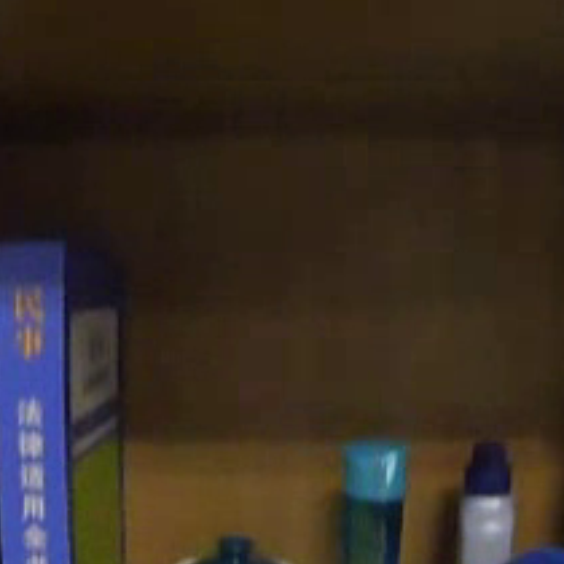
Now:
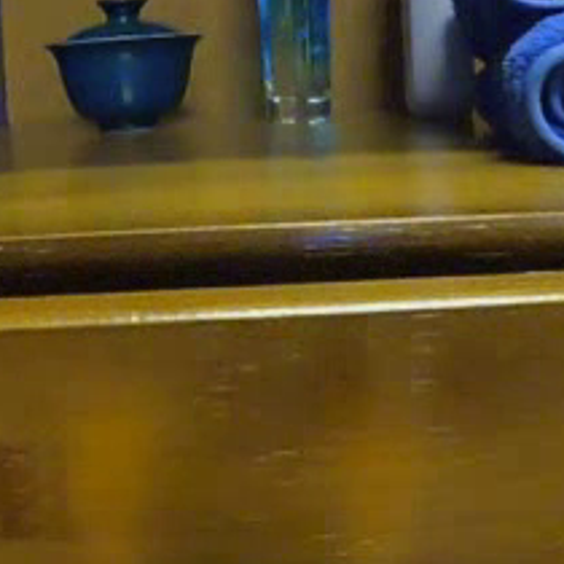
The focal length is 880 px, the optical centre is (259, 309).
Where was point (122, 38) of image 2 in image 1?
out of view
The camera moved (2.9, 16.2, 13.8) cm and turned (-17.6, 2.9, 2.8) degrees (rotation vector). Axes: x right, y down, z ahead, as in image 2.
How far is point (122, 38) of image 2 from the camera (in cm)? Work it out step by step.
In image 1: out of view, so can't triangulate
Depth ≈ 36.4 cm
